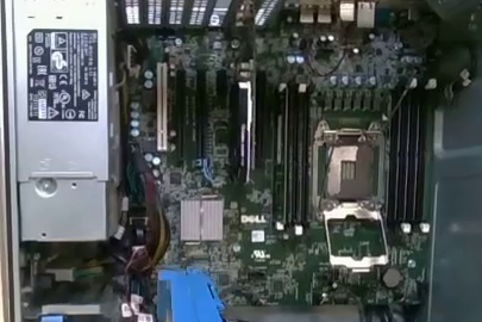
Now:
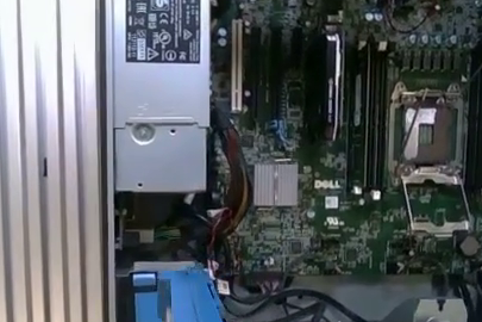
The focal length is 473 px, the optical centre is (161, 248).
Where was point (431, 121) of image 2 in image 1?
[353, 158]
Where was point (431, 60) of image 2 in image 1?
[351, 100]
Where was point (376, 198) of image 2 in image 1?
[298, 233]
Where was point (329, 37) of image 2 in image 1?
[241, 84]
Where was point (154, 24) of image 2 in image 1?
[54, 85]
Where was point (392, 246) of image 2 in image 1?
[317, 278]
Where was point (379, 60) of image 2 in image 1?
[300, 100]
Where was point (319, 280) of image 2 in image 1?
[248, 310]
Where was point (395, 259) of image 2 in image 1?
[321, 290]
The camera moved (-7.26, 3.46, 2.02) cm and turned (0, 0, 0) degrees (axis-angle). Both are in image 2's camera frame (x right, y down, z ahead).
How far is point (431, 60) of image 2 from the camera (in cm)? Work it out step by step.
Same point in image 1: (351, 100)
Lens distortion: small
With the camera's turn undone = (351, 100) rotated by (0, 0, 0) degrees = (351, 100)
Parallax in x = 351 - 431 = -80 px
Pixels from centre = 351 - 161 = 190 px
Depth = (focal length * move right - pixels from centre * move ahead) / parallax = (473 * (-7.26) - 190 * 2.02) / (-80) = (-3433.98 - 383.8) / (-80) = -3817.78 / (-80) = 47.7 cm
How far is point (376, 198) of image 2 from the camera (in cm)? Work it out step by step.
Same point in image 1: (298, 233)
Lens distortion: small
With the camera's turn undone = (298, 233) rotated by (0, 0, 0) degrees = (298, 233)
Parallax in x = 298 - 376 = -78 px
Pixels from centre = 298 - 161 = 137 px
Depth = (focal length * move right - pixels from centre * move ahead) / parallax = (473 * (-7.26) - 137 * 2.02) / (-78) = (-3433.98 - 276.74) / (-78) = -3710.72 / (-78) = 47.6 cm
